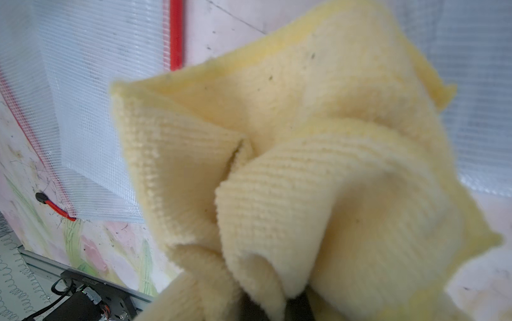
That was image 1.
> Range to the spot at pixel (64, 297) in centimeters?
45.2 cm
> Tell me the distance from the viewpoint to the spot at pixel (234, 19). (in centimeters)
13.1 cm
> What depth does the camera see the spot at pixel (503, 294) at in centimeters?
12.0 cm
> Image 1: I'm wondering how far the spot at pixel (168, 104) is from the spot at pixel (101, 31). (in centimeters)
17.8 cm
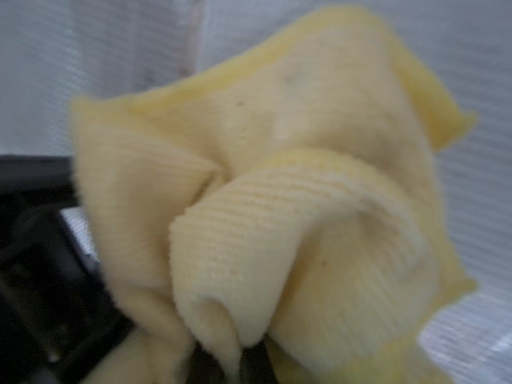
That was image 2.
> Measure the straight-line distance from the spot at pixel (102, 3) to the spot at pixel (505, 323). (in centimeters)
19.2 cm
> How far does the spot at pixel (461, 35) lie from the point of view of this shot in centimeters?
7.2 cm
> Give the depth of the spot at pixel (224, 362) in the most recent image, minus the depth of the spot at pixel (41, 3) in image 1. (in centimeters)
-13.2 cm
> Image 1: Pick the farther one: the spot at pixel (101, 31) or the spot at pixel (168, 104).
The spot at pixel (101, 31)
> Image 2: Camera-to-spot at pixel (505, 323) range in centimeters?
10.4 cm
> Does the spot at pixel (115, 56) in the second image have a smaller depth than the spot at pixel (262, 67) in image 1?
No
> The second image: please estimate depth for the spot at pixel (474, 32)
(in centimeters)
7.1 cm
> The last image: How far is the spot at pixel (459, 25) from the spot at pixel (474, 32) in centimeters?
0.4 cm
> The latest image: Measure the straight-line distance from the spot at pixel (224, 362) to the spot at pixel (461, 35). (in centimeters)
10.8 cm
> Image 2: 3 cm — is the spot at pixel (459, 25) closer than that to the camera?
No
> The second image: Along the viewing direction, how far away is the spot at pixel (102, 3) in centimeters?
8.3 cm
